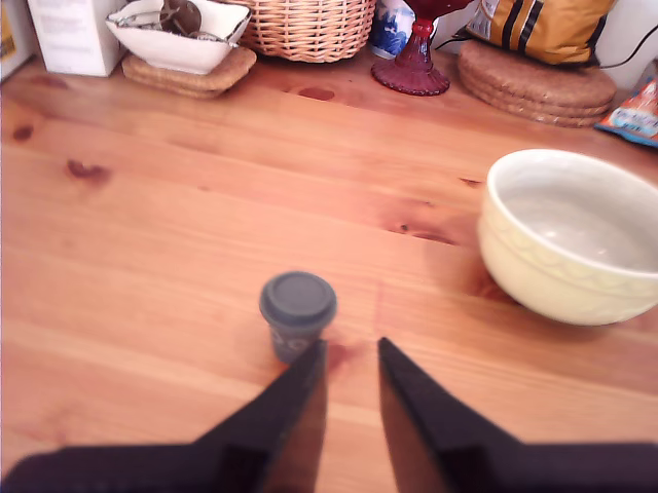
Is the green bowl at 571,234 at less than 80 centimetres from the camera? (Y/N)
Y

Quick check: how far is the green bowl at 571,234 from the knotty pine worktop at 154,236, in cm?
27.0

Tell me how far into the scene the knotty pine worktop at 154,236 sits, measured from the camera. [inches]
11.3

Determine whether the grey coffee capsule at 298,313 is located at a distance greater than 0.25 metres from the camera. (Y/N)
N

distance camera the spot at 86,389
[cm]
20.7

